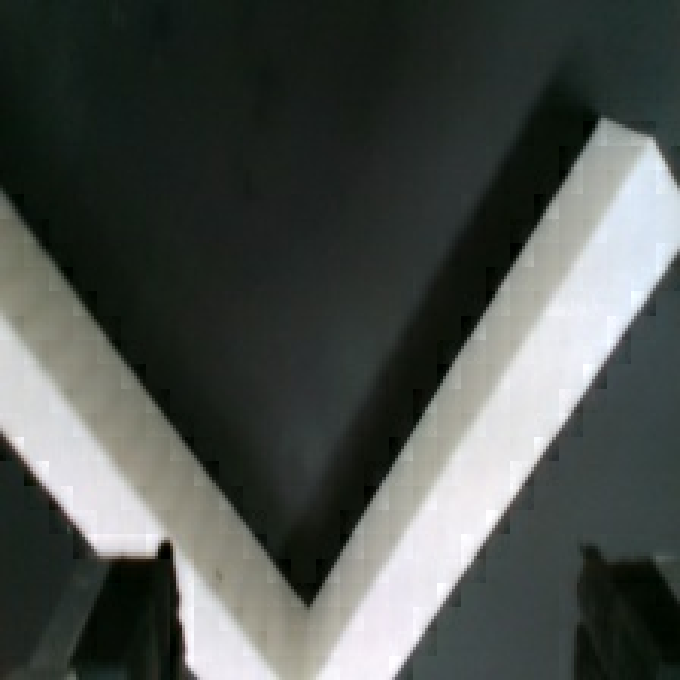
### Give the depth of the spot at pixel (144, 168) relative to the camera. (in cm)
The camera is 16.8 centimeters from the spot at pixel (144, 168).

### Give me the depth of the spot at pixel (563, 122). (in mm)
The camera is 160 millimeters from the spot at pixel (563, 122).

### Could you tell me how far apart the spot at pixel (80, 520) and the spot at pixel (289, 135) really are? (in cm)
approx 10.1 centimeters

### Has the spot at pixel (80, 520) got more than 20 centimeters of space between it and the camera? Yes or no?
No

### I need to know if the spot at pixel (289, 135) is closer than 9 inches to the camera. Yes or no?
Yes

